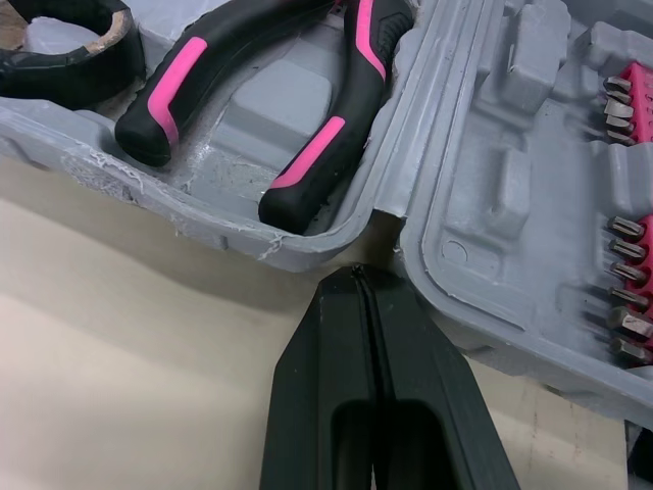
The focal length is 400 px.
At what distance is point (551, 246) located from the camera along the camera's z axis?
0.367 ft

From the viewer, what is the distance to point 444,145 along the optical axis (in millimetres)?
104

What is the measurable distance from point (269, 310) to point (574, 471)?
0.084 metres

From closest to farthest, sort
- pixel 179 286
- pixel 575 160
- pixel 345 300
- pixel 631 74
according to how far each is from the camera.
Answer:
pixel 345 300
pixel 179 286
pixel 575 160
pixel 631 74

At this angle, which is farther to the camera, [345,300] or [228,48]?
[228,48]

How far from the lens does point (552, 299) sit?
105mm

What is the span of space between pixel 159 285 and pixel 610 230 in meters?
0.128

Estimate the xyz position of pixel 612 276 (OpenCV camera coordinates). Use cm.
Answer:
(8.2, 0.9, 11.1)

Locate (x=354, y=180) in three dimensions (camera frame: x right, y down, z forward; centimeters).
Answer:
(0.8, -1.6, 9.8)

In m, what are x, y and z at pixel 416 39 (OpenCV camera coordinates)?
(0.031, -0.068, 0.130)

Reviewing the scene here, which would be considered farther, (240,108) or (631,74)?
(631,74)

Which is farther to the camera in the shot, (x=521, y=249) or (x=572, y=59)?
(x=572, y=59)

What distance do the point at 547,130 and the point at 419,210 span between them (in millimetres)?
74

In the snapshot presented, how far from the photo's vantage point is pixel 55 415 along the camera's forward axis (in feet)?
0.269

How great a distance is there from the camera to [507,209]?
110 millimetres

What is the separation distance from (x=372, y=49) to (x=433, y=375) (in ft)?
0.324

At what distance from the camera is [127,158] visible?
95 mm

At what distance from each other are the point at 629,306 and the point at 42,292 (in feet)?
0.488

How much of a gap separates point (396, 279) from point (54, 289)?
8.0cm

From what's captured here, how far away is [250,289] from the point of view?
0.101 metres

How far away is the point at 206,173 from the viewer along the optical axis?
107 millimetres

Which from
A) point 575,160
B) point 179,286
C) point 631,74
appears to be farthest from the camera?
point 631,74

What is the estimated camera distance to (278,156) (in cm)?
11.2
